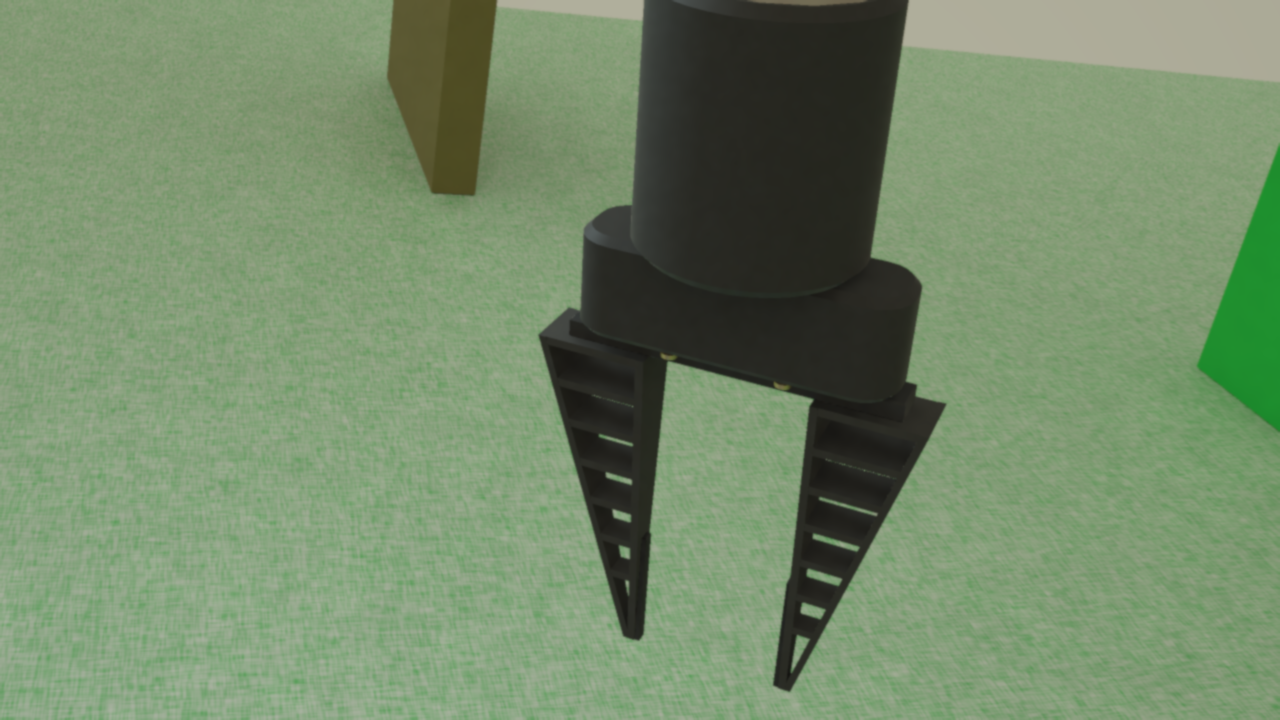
Of the surface at (798, 424) and the surface at (862, 491), the one with the larger depth is the surface at (798, 424).
Seen from the camera, the surface at (868, 21) lies at a depth of 0.3 metres.
From the viewpoint of this photo, the surface at (1130, 253) is 3.4 metres away.
Between the surface at (894, 12) and the surface at (904, 59), the one more in the foreground is the surface at (894, 12).
